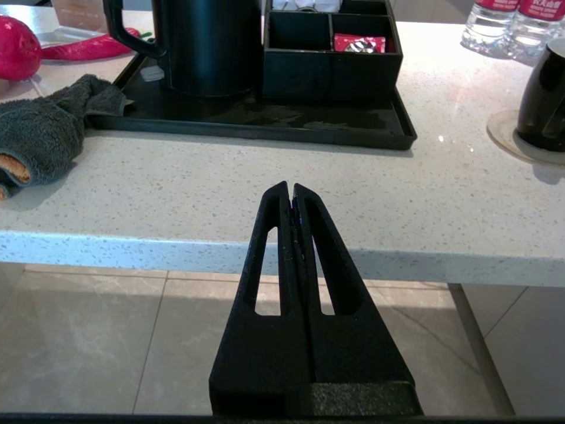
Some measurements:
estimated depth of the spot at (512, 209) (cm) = 36.5
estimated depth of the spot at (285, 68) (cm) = 46.3
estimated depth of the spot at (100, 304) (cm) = 125.1
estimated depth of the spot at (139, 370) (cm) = 110.8
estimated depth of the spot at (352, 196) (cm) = 36.3
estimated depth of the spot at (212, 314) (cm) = 126.7
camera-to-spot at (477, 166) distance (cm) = 41.4
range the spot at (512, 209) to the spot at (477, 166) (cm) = 6.7
